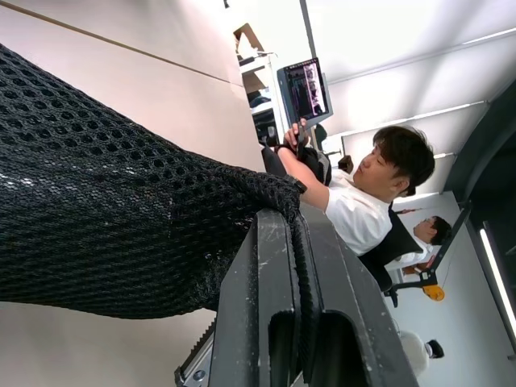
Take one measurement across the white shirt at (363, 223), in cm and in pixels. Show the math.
Actual size ~ 20.8 cm
Edge pixels: (329, 197), (383, 238)
Size in the image = sqrt((383 - 329)**2 + (238 - 197)**2) = 68 px
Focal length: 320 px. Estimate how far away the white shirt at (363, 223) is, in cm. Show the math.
Distance = focal length * actual size / size in the image = 320 * 20.8 / 68 = 97.9 cm
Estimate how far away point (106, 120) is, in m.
0.095
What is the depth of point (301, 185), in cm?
10.5
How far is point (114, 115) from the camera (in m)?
0.098
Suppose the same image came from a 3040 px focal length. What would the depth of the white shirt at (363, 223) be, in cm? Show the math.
Distance = focal length * actual size / size in the image = 3040 * 20.8 / 68 = 929.9 cm
